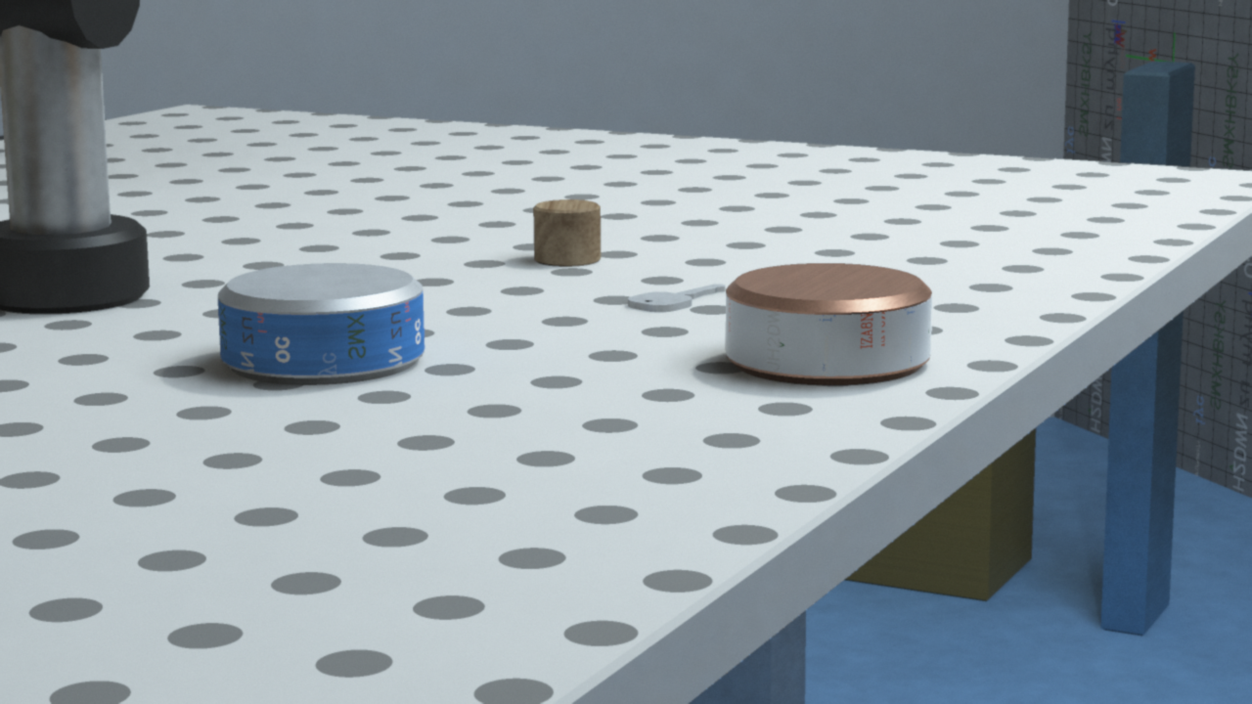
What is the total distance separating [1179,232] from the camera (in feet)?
4.127

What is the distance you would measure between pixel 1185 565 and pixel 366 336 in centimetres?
269.9

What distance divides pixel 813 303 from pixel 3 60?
405 mm

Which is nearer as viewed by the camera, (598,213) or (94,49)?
(94,49)

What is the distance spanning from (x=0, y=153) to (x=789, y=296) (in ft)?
2.661

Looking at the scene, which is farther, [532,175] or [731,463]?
[532,175]

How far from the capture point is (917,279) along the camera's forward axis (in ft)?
3.179

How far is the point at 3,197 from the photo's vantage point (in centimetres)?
140.1

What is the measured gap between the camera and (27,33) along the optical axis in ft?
3.489

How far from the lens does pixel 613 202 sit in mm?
1363

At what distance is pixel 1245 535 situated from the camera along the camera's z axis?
3.594 metres

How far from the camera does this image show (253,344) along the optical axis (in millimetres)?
945

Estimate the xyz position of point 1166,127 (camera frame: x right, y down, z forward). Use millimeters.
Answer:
(694, -288, 3005)

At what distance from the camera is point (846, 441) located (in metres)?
0.857

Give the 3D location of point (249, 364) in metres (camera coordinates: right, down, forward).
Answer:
(-0.152, 0.005, 0.948)

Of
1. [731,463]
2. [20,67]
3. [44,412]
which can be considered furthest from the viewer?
[20,67]

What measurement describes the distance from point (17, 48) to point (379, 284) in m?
0.229

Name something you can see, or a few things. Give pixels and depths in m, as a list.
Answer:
- key (670, 298): 1.086 m
